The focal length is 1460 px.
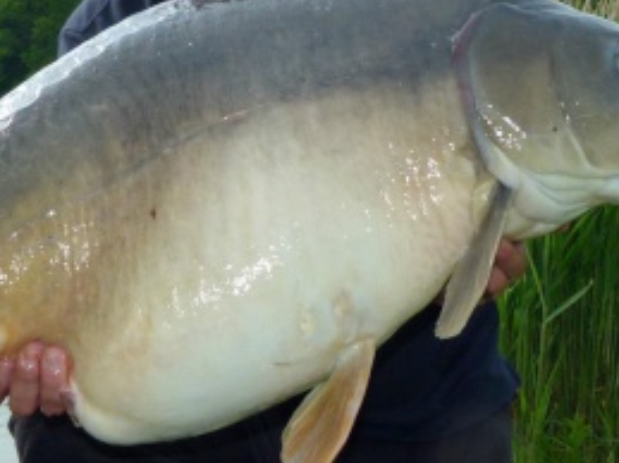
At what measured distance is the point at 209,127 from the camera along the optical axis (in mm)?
1814

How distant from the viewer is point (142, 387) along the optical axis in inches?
72.3

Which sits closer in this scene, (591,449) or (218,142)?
(218,142)

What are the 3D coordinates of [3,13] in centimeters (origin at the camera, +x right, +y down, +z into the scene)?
(-891, -636, 4197)

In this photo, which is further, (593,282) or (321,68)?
(593,282)

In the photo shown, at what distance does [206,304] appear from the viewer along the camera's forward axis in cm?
178

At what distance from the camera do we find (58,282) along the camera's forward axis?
1.83 m

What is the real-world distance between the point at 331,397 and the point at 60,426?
0.83 m

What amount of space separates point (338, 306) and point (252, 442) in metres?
0.80

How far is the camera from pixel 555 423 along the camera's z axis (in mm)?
4354

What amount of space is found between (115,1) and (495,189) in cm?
103

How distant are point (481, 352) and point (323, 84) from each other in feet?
2.77

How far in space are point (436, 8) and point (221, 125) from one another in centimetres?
32

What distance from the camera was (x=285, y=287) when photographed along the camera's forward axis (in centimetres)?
177

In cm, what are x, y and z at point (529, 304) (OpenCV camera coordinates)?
(62, 20, 418)

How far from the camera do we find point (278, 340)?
5.84 feet

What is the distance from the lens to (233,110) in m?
1.81

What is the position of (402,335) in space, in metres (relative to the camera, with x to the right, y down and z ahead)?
(0.15, 0.17, 2.46)

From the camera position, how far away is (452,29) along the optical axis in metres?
1.87

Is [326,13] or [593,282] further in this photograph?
[593,282]

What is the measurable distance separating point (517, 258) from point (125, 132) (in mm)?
643
